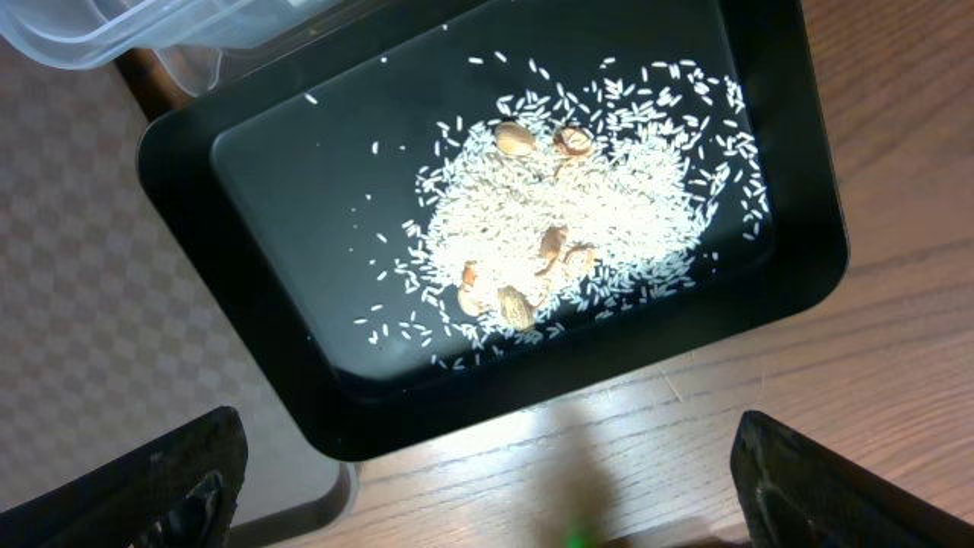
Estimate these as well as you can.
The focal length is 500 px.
Prompt: From the wrist camera view, how far is the black tray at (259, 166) from the fingertips?
Options: 0.330 meters | 0.205 meters
Response: 0.205 meters

